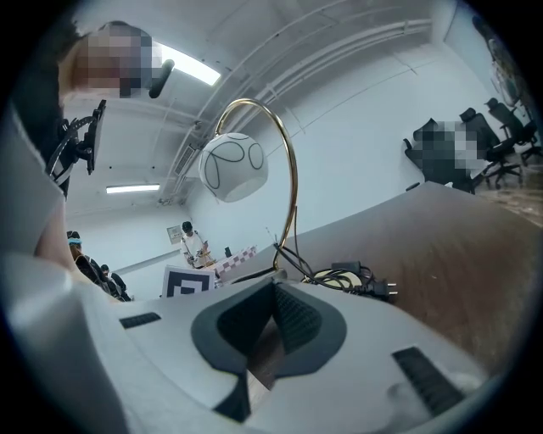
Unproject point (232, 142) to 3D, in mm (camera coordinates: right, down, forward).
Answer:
(-61, -111, 173)

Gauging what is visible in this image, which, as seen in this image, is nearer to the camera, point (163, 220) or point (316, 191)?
point (316, 191)

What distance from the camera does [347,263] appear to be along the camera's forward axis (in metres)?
0.213

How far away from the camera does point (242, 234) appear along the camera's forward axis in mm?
2904

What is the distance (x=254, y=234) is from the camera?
106.79 inches

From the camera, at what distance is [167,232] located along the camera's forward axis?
326.6 cm

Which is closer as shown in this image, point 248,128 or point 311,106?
point 311,106

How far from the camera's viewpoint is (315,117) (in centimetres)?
169.8

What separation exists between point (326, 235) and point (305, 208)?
155.6 cm

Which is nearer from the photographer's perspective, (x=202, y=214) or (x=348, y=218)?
(x=348, y=218)

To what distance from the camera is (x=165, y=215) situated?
3358mm

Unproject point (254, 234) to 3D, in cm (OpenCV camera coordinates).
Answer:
(-39.0, 40.7, 272.7)

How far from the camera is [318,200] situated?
76.89 inches

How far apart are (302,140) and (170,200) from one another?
419.8 cm

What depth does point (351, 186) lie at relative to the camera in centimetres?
166.1

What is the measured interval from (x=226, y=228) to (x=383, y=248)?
326.0cm

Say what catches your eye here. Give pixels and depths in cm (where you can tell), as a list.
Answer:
- table lamp (235, 167): 17.4 cm
- black plug (382, 291)

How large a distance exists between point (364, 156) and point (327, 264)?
1917 mm
